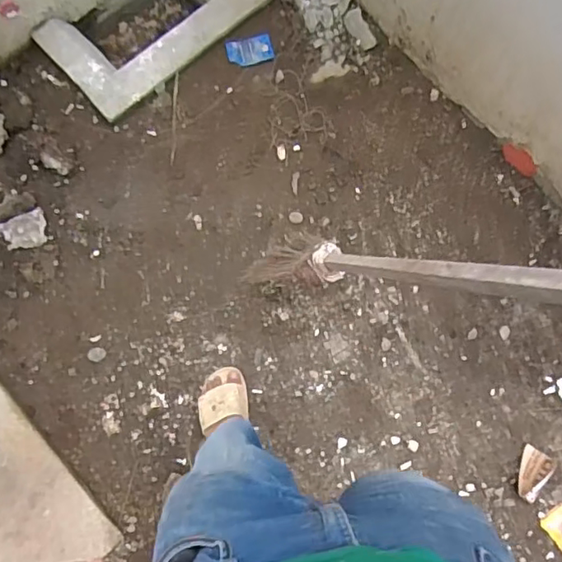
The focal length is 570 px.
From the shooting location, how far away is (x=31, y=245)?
56.26 inches

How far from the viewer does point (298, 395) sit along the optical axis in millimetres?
1393

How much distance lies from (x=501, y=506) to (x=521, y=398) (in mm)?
264

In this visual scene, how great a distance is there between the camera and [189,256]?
57.46 inches

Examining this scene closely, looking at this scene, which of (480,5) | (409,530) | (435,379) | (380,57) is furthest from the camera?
(380,57)

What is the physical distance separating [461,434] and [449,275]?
915 mm

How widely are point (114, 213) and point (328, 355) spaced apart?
0.659 m

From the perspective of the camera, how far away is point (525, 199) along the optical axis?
59.17 inches

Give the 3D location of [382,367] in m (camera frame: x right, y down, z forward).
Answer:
(0.254, 0.217, 1.412)

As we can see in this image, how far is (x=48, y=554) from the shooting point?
1.287 metres

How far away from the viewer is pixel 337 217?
148.4 centimetres

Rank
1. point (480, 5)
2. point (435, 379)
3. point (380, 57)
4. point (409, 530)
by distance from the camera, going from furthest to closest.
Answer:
point (380, 57)
point (435, 379)
point (480, 5)
point (409, 530)

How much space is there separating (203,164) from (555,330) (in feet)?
3.303

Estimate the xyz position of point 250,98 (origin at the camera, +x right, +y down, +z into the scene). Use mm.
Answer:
(-81, -494, 1532)

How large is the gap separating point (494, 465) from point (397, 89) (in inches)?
39.65

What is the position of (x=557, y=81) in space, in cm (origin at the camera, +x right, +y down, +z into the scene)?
(59.0, -42.5, 120.9)

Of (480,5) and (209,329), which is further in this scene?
(209,329)

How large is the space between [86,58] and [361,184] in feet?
2.589

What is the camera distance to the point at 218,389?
1.341 m

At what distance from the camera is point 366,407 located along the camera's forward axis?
138.9cm

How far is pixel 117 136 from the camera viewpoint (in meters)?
1.489

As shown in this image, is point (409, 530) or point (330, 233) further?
point (330, 233)
